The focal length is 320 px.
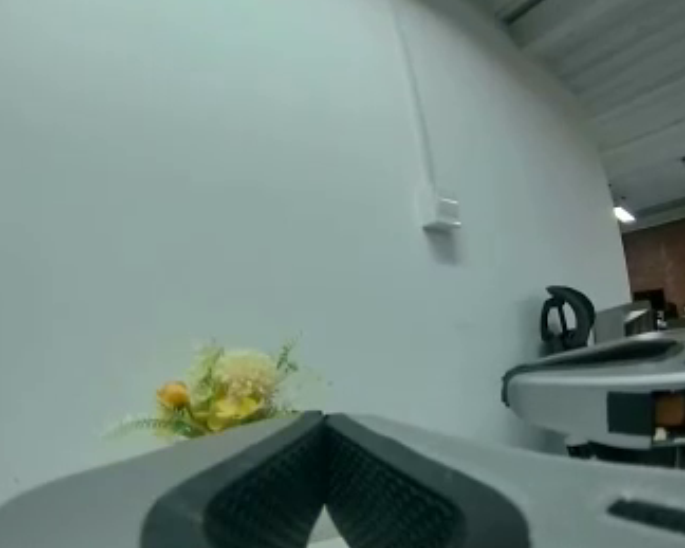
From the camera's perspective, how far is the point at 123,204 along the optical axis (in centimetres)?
37.6

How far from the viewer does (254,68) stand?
51.6 cm

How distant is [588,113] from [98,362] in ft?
11.01

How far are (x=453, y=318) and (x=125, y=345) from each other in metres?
0.61

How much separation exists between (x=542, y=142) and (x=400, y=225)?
1046 millimetres

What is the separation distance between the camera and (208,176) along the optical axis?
1.465 ft

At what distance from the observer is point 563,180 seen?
4.118 ft

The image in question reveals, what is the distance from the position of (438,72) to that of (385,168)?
0.47 m

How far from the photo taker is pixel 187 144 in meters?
0.43

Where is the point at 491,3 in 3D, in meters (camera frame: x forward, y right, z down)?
(1.260, 0.790, -1.387)

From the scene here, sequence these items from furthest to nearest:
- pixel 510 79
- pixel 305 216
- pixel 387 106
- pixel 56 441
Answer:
pixel 510 79, pixel 387 106, pixel 305 216, pixel 56 441

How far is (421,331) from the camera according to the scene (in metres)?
0.62

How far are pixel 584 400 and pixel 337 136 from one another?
1.922ft

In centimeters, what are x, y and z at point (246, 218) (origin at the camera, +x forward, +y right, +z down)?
(47.0, -14.7, -8.4)

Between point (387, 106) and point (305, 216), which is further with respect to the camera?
point (387, 106)

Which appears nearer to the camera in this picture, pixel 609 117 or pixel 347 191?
pixel 347 191

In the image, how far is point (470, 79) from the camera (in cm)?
94.9

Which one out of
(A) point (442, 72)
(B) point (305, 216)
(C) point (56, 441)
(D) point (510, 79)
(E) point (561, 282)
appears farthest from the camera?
(D) point (510, 79)

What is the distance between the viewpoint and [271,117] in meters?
0.52

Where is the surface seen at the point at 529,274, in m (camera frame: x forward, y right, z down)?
(0.911, 0.576, 0.003)

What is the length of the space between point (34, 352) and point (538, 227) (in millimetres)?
1292

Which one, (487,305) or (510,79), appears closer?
(487,305)

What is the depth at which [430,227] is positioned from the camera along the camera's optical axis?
673 mm
